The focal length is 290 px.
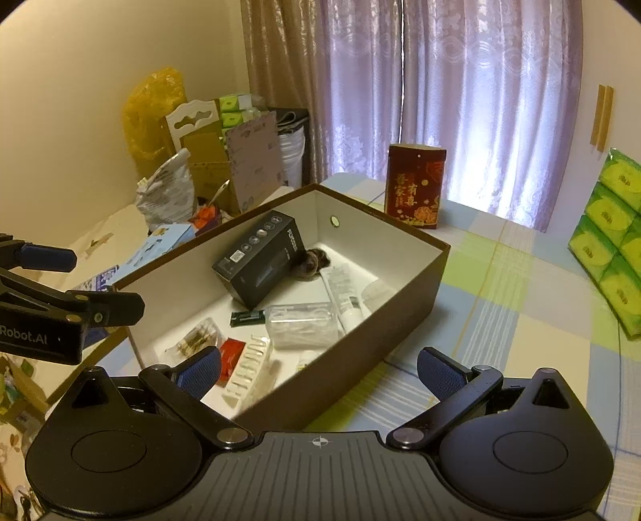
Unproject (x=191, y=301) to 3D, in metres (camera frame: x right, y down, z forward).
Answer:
(-0.176, 0.036, 0.389)

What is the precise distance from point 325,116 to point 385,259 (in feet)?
4.435

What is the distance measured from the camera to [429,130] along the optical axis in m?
1.285

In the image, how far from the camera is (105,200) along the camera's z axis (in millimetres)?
1268

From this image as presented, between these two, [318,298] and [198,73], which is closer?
[318,298]

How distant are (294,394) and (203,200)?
1.137m

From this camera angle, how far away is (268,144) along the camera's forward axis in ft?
4.209

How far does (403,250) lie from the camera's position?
15.25 inches

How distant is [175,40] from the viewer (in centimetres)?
112.6

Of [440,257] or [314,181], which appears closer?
[440,257]

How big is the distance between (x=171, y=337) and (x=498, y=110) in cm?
146.6

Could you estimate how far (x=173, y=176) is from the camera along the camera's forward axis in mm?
1006

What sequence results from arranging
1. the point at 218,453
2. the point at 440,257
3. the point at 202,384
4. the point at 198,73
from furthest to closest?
the point at 198,73 → the point at 440,257 → the point at 202,384 → the point at 218,453

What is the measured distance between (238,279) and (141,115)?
4.247 feet

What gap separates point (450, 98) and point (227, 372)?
4.704 feet

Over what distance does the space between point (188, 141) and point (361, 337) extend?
45.74 inches

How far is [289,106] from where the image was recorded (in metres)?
1.627

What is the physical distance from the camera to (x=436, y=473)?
44mm

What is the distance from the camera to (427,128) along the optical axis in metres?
1.283

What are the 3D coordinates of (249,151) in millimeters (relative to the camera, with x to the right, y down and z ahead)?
(-290, -521, 1169)

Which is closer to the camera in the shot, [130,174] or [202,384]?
[202,384]

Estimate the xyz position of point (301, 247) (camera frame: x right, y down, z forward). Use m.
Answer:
(-0.024, -0.040, 0.439)

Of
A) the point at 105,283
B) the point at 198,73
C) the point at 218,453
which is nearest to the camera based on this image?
the point at 218,453
